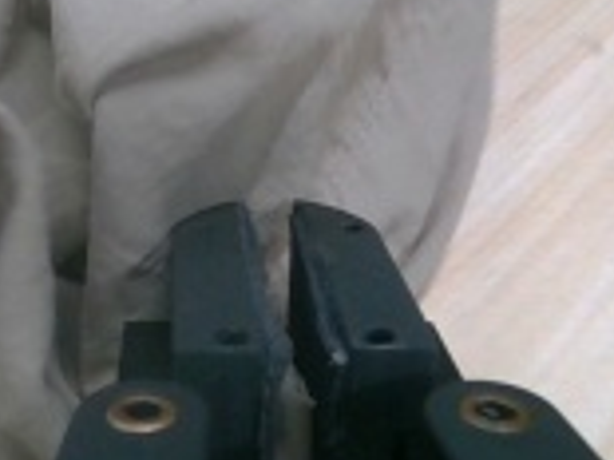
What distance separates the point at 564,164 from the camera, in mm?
~172mm.
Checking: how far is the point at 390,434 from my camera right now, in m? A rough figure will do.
~0.08m.
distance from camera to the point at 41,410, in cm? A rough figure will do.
~9cm.
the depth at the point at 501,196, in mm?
~160mm.
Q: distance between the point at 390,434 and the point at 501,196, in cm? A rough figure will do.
~9cm.
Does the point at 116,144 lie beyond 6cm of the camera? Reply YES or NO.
YES.
